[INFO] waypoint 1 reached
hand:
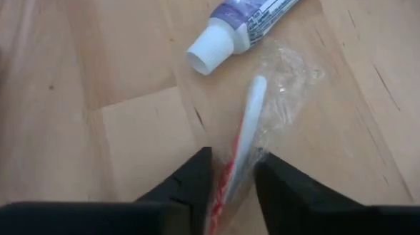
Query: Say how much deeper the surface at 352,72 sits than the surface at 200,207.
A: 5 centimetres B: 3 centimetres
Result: A: 5 centimetres
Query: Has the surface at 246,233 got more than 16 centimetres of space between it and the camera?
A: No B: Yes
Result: A: No
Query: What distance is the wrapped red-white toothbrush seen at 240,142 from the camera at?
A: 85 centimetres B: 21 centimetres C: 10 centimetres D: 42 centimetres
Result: C: 10 centimetres
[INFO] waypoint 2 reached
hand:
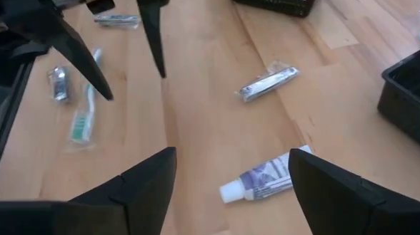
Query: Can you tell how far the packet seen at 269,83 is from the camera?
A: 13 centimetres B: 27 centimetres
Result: B: 27 centimetres
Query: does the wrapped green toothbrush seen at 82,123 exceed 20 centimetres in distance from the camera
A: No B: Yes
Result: B: Yes
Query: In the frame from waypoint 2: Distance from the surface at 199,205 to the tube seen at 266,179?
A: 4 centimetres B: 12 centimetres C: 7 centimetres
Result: C: 7 centimetres
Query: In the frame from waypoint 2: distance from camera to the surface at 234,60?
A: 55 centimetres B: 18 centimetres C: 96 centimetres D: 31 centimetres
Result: D: 31 centimetres
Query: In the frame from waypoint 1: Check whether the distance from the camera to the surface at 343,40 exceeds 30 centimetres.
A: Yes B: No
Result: B: No
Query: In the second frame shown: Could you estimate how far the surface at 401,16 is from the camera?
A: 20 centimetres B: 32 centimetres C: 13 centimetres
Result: B: 32 centimetres
